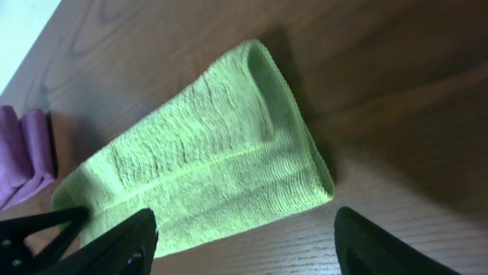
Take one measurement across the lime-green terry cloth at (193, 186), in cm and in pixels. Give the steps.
Actual span ~ 10.8 cm
Edge pixels: (151, 113), (223, 237)
Span in the image = sqrt((223 - 151)**2 + (237 - 113)**2) = 143 px
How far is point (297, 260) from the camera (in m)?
0.152
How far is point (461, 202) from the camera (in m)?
0.110
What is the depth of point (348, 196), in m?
0.136
